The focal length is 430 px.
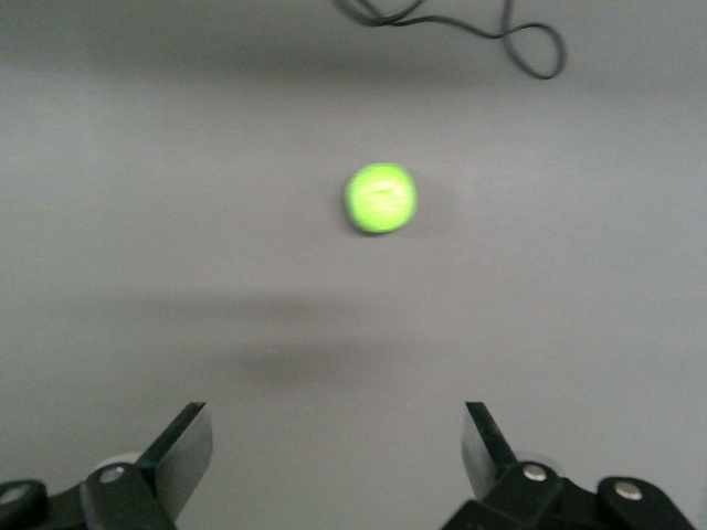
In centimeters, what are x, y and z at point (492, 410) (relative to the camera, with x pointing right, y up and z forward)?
(16.7, -17.6, 52.2)

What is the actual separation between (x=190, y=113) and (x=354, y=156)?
18.4 centimetres

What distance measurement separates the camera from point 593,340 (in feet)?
1.671

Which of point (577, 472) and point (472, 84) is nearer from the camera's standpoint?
point (472, 84)

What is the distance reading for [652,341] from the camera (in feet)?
1.674

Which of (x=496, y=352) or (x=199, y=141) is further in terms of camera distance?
(x=496, y=352)

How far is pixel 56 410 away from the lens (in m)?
0.518

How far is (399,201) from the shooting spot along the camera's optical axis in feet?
1.367

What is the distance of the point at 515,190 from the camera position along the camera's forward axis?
479 mm

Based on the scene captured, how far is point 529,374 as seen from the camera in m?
0.515

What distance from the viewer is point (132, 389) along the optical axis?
20.23 inches

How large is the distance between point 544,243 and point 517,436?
9.53 inches

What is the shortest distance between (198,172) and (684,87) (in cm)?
54.2

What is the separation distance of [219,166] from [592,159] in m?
0.416

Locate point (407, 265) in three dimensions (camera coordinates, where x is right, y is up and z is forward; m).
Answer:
(0.058, 0.001, 0.492)

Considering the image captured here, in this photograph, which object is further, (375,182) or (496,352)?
(496,352)

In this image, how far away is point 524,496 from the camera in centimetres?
9.5

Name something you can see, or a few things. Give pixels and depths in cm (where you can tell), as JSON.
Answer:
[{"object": "looped black cable", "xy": [504, 33]}, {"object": "apple", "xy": [381, 198], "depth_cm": 41.5}]
